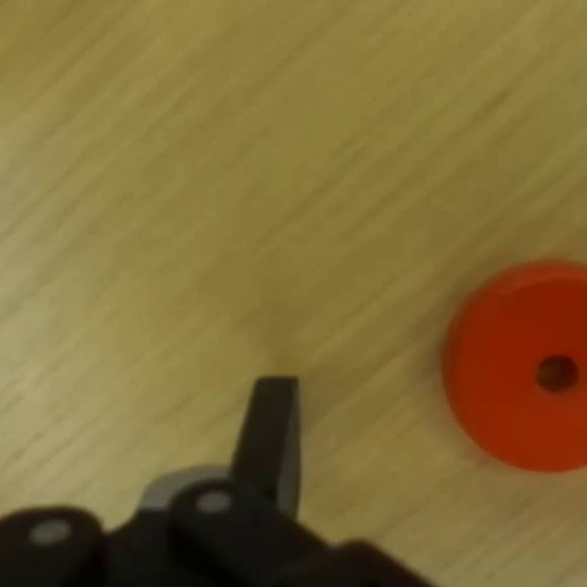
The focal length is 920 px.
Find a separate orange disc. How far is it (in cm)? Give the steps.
Position in the image: (551, 356)
Edges: (553, 261), (553, 471)
Apparent size = 471 - 261 = 210 px
Real size ≈ 3.7 cm
Distance = focal length × real size / apparent size = 920 × 3.7 / 210 = 16.2 cm
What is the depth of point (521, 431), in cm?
15.8
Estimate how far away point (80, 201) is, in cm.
15.6
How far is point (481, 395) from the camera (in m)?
0.156
